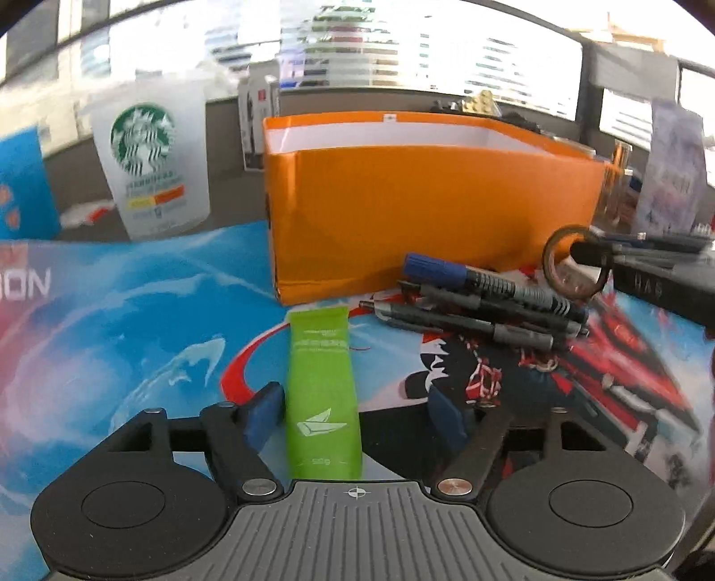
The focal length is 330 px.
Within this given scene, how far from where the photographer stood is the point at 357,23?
39.9 centimetres

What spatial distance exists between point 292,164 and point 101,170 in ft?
1.770

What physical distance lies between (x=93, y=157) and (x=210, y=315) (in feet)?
1.676

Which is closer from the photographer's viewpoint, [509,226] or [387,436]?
[387,436]

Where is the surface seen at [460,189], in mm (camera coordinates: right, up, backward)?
(65, 76, -196)

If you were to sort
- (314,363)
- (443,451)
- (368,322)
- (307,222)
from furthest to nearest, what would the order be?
1. (368,322)
2. (307,222)
3. (314,363)
4. (443,451)

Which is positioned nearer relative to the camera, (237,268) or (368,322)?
(368,322)

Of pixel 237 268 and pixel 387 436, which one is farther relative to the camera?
pixel 237 268

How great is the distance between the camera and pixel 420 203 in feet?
0.642

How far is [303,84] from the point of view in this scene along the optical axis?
1.488 feet

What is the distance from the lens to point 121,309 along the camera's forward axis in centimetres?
21.7

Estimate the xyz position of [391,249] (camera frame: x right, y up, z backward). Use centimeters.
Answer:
(2.1, 3.8, -21.1)

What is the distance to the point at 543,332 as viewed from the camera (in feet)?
0.641

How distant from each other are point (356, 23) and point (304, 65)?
0.116m

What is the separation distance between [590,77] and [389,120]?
60.4cm

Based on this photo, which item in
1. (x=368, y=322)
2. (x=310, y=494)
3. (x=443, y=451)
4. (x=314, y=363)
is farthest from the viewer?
(x=368, y=322)

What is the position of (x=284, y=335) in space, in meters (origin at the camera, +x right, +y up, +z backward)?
(-0.045, -0.016, -0.201)

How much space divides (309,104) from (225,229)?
0.300 metres

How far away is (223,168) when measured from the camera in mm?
501

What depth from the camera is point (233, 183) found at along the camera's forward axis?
1.472 feet

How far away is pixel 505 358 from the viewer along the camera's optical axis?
18.6cm

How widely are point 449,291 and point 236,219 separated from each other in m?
0.251

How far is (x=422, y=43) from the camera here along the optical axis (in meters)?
0.435
